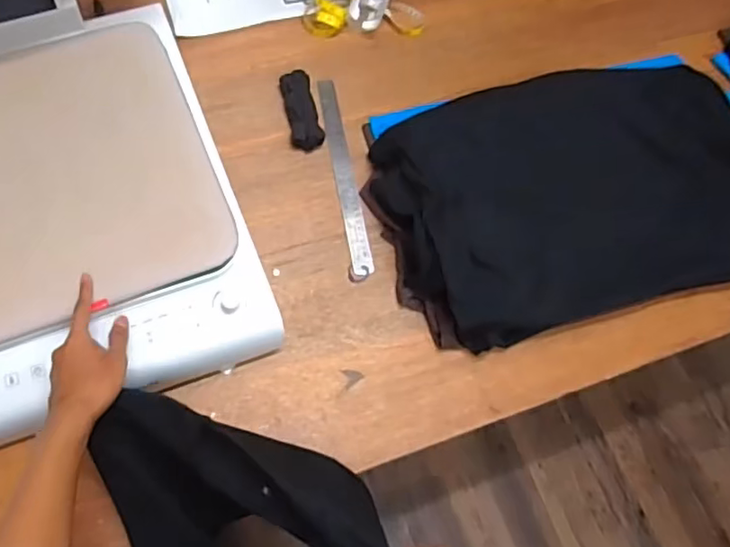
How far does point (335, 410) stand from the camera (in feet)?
2.507

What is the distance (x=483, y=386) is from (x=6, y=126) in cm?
73.1

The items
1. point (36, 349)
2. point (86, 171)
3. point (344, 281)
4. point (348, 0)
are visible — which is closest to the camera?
point (36, 349)

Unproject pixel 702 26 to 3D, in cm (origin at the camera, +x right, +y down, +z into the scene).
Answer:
(58.1, -44.2, 117.1)

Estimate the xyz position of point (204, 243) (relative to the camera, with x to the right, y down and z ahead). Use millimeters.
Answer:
(-204, -38, 716)

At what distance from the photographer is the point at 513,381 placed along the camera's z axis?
0.838m

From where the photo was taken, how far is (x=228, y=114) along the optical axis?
0.883 metres

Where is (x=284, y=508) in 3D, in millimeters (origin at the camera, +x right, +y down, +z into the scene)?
(-74, 206, 518)

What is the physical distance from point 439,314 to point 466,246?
0.096 metres

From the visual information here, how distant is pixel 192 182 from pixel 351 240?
240mm

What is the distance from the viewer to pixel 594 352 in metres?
0.878

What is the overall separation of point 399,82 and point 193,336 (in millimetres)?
548

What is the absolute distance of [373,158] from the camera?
0.885m

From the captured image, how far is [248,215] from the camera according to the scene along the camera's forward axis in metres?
0.836

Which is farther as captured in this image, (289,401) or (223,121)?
(223,121)

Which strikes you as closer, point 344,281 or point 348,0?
point 344,281

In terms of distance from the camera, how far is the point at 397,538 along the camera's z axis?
1.496 meters

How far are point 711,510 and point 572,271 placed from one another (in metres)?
1.156

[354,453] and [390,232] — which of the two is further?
[390,232]

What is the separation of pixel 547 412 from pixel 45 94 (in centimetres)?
143.4

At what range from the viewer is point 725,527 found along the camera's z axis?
1.679m

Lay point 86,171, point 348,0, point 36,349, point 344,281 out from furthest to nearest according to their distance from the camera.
point 348,0
point 344,281
point 86,171
point 36,349

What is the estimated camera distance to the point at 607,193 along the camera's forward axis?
0.890 m
